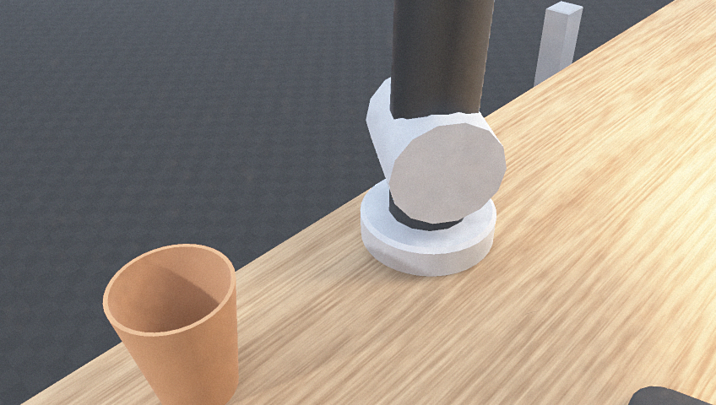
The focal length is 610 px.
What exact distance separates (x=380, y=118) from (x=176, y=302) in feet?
0.752

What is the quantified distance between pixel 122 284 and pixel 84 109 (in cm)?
244.2

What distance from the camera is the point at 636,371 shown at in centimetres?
46.8

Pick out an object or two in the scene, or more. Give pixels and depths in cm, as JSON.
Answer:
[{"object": "cup", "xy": [173, 304], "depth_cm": 46.0}]

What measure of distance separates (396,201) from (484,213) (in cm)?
11.1

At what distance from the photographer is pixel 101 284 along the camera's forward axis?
1735 millimetres

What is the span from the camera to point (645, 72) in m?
0.884

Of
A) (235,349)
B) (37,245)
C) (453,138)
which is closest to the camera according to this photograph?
(235,349)

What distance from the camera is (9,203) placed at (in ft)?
6.763

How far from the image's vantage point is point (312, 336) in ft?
1.656

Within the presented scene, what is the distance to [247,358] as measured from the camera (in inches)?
19.23

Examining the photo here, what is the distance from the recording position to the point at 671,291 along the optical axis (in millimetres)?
535

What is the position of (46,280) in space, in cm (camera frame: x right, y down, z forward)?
(-90.2, 22.6, 175.5)

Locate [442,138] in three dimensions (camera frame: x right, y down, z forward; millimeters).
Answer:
(66, -50, 478)

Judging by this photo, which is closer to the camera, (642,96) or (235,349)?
(235,349)

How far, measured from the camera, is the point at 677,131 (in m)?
0.752

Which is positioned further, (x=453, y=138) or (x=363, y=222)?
(x=363, y=222)

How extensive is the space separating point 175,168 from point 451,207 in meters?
1.851
